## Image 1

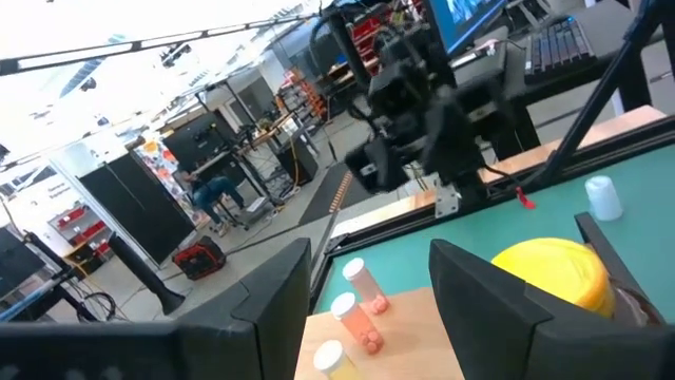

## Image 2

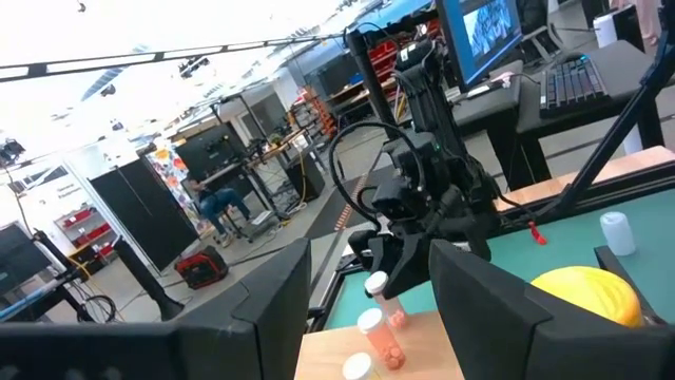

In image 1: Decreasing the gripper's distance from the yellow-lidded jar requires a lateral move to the right.
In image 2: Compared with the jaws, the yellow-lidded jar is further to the right in the image.
